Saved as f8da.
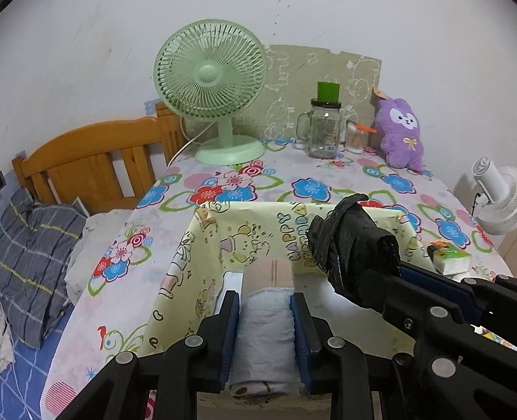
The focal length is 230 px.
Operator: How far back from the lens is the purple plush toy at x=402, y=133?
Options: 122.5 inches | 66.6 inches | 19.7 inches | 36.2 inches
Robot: 19.7 inches
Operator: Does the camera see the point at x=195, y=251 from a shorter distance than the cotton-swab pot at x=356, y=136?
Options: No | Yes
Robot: Yes
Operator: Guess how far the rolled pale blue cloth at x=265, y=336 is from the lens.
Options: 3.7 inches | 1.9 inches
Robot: 3.7 inches
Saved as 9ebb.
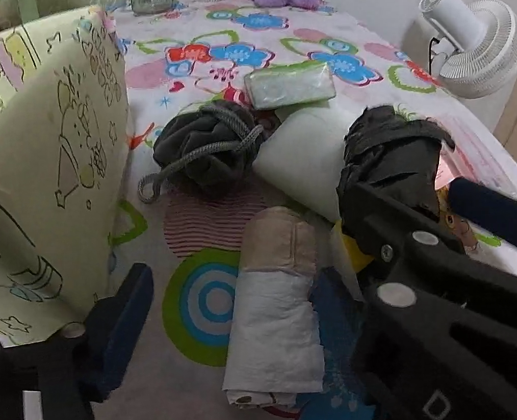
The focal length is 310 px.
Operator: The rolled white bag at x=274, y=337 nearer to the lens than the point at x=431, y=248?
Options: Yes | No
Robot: No
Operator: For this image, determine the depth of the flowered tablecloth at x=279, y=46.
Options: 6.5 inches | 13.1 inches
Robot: 13.1 inches
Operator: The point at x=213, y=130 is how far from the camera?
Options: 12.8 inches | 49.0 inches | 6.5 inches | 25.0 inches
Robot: 6.5 inches
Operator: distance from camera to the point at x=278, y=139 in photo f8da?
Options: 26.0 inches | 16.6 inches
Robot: 26.0 inches
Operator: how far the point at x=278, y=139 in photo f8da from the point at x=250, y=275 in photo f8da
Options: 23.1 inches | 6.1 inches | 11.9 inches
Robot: 23.1 inches
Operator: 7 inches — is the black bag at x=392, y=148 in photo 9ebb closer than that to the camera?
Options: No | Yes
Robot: Yes
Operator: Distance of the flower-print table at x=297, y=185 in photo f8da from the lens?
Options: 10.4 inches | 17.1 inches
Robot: 17.1 inches
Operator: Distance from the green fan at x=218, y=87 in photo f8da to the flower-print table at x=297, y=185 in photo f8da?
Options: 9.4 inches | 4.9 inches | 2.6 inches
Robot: 9.4 inches
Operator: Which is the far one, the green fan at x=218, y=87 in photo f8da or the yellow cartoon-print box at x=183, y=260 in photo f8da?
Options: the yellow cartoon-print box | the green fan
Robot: the green fan
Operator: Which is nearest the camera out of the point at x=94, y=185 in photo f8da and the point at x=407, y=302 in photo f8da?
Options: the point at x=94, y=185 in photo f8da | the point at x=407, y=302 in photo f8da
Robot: the point at x=407, y=302 in photo f8da
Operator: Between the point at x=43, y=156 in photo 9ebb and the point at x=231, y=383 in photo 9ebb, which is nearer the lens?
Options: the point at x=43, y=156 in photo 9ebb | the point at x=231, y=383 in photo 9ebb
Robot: the point at x=43, y=156 in photo 9ebb
